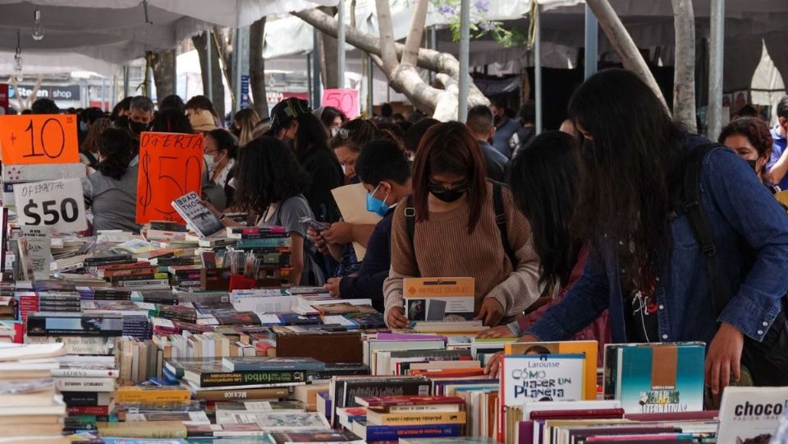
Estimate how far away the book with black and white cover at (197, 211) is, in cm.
694.9
